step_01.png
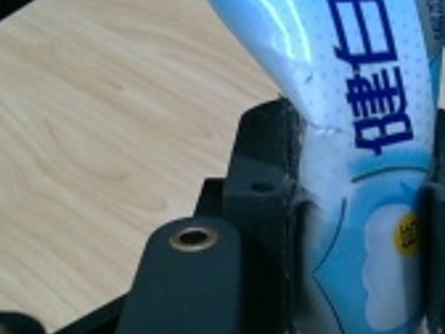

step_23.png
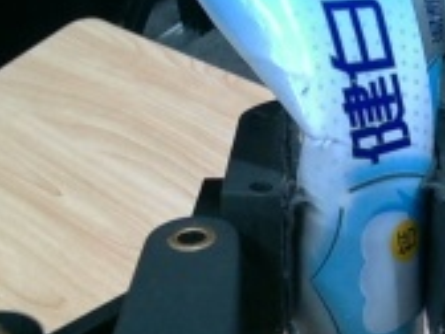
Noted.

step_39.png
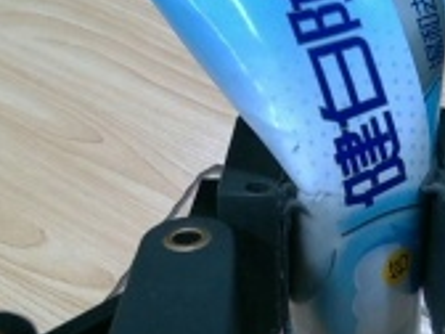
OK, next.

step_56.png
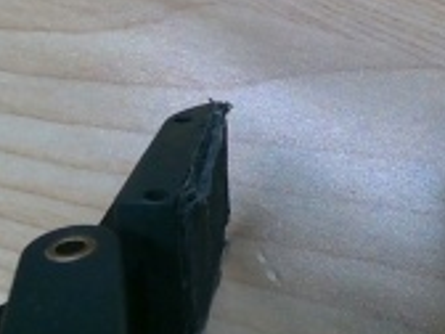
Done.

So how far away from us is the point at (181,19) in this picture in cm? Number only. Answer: 13.7
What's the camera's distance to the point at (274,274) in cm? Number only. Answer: 10.9
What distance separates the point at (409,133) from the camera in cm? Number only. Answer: 11.4
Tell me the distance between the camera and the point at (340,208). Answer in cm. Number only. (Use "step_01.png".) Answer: 8.2
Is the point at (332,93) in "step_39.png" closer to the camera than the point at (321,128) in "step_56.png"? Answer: Yes
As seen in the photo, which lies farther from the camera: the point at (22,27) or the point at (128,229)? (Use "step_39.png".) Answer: point at (22,27)
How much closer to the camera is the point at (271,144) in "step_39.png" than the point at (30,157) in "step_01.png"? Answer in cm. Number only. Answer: 36.2
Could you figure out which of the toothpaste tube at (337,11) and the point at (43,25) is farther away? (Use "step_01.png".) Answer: point at (43,25)
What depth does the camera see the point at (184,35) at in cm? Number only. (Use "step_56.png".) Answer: 13.5
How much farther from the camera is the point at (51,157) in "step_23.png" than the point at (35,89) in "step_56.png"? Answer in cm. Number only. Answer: 34.4
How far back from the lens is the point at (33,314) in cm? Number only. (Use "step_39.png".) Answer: 29.1
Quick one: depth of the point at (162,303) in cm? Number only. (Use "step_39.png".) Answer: 6.4
